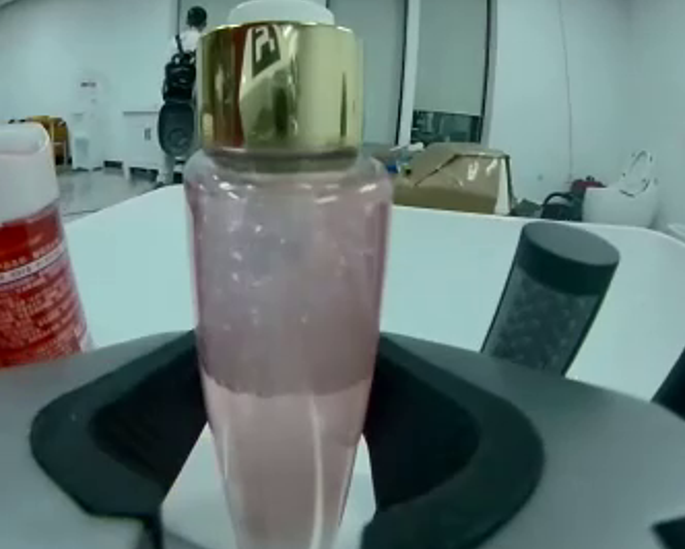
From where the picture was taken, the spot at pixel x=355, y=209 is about 7 cm away.
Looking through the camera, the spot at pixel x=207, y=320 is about 8 cm away.
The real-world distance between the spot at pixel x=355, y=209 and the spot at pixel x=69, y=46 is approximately 557 cm.
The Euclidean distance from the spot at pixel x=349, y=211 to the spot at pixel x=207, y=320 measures 4 cm.
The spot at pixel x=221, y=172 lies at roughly 6 cm from the camera.
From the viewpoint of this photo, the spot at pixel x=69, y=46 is 257 cm away.
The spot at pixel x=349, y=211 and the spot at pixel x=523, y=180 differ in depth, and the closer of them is the spot at pixel x=349, y=211.
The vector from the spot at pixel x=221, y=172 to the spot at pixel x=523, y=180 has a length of 363 cm.
